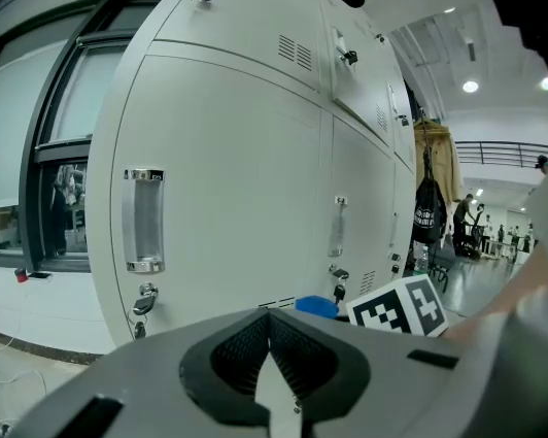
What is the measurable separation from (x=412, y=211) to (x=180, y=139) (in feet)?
2.537

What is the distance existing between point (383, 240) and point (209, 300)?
449 mm

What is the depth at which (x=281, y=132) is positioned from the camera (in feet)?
0.647

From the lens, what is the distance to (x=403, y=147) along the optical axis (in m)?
0.433

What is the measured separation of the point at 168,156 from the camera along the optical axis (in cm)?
13.6

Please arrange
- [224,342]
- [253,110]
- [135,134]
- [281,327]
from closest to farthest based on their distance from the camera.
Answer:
[224,342] → [281,327] → [135,134] → [253,110]

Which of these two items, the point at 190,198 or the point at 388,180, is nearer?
the point at 190,198

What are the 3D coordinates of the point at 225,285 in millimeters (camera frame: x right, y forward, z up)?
(-61, 179, -84)

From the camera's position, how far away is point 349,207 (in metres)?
0.285

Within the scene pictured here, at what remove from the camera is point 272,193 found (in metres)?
0.200

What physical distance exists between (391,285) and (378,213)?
287 millimetres

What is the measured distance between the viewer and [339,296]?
250mm

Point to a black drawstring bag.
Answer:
(429,203)

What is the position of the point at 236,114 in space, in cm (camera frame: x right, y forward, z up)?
(-4.4, 16.6, 12.5)

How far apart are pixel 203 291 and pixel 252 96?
0.252 m

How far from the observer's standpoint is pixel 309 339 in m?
0.065

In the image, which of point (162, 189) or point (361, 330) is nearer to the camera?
point (361, 330)

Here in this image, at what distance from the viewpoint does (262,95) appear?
17.8 centimetres
